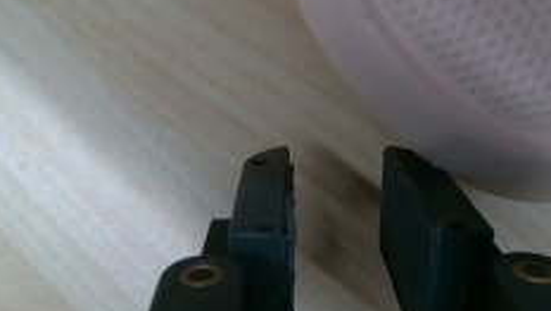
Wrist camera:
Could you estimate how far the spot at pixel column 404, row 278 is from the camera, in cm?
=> About 8.4 cm.
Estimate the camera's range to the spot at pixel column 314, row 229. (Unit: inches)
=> About 4.8 in.
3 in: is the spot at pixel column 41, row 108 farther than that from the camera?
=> Yep.
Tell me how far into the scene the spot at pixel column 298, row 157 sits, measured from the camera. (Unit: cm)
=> About 12.3 cm.
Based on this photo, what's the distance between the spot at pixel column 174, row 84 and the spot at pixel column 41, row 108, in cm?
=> About 3.2 cm.
